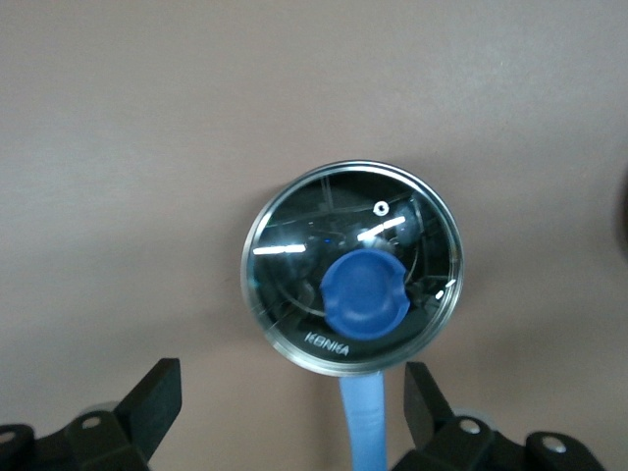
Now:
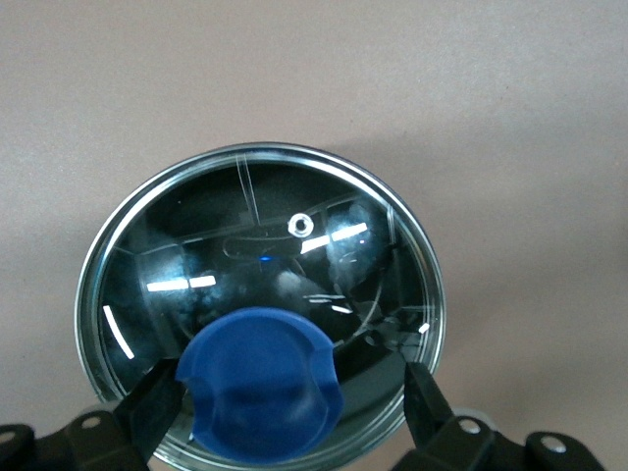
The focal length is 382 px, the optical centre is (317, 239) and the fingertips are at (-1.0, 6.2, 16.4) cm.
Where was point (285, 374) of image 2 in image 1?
[376, 286]
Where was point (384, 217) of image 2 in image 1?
[428, 206]
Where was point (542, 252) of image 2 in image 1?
[531, 238]
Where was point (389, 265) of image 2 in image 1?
[420, 246]
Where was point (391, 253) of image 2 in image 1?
[421, 238]
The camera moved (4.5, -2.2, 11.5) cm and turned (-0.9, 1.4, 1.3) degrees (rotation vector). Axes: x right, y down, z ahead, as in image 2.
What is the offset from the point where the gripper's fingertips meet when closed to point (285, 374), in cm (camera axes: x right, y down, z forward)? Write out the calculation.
Same point in image 1: (376, 286)
Lens distortion: small
With the camera's turn undone = (376, 286) rotated by (0.9, -1.4, -1.3) degrees = (367, 279)
Disparity in y = 279 - 374 = -95 px
Pixels from centre = 279 - 239 = 40 px
Depth = (focal length * move down - pixels from centre * move ahead) / disparity = (382 * (-2.2) - 40 * 11.5) / (-95) = (-840.4 - 460) / (-95) = -1300.4 / (-95) = 13.7 cm
Right of the camera = (x - centre x) * depth / focal length = (285 - 317) * 13.7 / 382 = -1.1 cm
Down from the camera = (y - centre y) * depth / focal length = (374 - 239) * 13.7 / 382 = 4.8 cm
Offset = (right, down, depth) - fingertips = (-1.1, 4.8, 13.7) - (-1.0, 6.2, 16.4) = (-0.1, -1.4, -2.7) cm
Would closing now pinch that exact spot? maybe
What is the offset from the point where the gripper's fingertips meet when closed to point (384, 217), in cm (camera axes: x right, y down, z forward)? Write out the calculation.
Same point in image 1: (428, 206)
Lens distortion: small
With the camera's turn undone = (428, 206) rotated by (0.9, -1.4, -1.3) degrees = (417, 198)
Disparity in x = 417 - 384 = 33 px
Pixels from centre = 417 - 317 = 100 px
Depth = (focal length * move right - pixels from centre * move ahead) / disparity = (382 * 4.5 - 100 * 11.5) / 33 = (1719 - 1150) / 33 = 569 / 33 = 17.2 cm
Right of the camera = (x - centre x) * depth / focal length = (384 - 317) * 17.2 / 382 = 3.0 cm
Down from the camera = (y - centre y) * depth / focal length = (217 - 239) * 17.2 / 382 = -1.0 cm
Offset = (right, down, depth) - fingertips = (3.0, -1.0, 17.2) - (-1.0, 6.2, 16.4) = (4.0, -7.2, 0.8) cm
Would closing now pinch that exact spot? no
